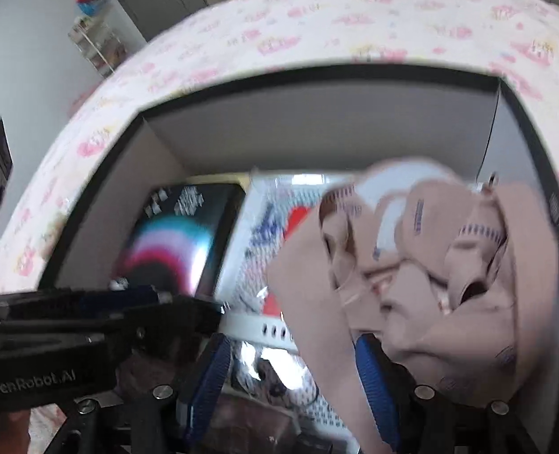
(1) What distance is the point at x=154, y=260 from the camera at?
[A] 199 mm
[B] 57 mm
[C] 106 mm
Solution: A
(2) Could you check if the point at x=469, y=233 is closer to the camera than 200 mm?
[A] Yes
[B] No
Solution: A
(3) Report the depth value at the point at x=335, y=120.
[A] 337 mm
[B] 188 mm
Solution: B
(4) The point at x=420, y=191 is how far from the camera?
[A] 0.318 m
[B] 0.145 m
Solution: B
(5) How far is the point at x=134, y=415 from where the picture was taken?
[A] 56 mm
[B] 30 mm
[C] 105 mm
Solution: A
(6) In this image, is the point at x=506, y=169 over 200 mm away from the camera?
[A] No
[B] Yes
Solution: A
